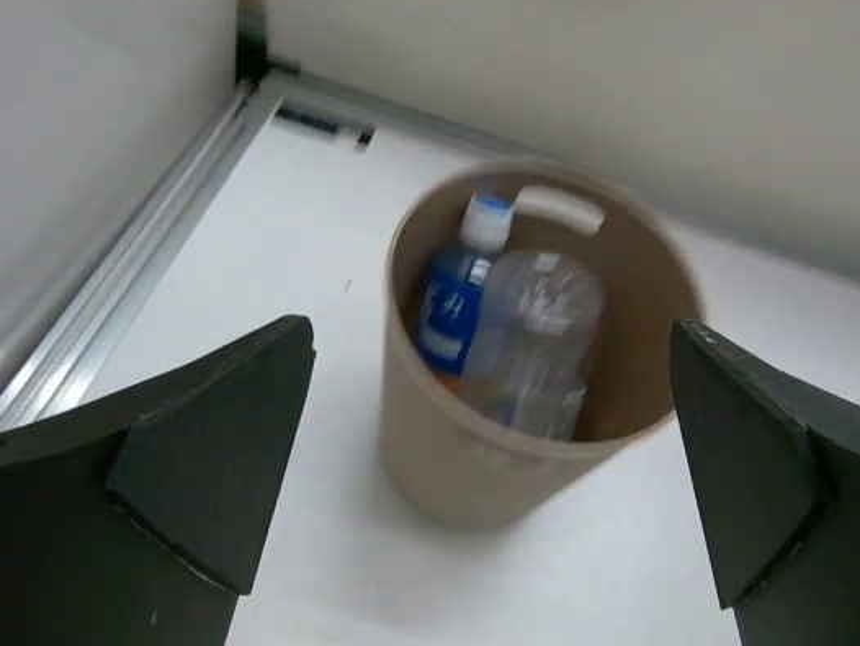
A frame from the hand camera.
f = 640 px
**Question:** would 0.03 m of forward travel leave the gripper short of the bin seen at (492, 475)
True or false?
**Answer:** true

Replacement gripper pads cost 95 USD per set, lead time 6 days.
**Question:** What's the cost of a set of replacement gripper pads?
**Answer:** A set of replacement gripper pads costs 95 USD.

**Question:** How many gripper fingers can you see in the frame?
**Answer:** There are two gripper fingers in view.

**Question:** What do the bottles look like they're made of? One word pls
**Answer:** Plastic

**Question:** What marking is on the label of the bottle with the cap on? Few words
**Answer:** white lettering on blue

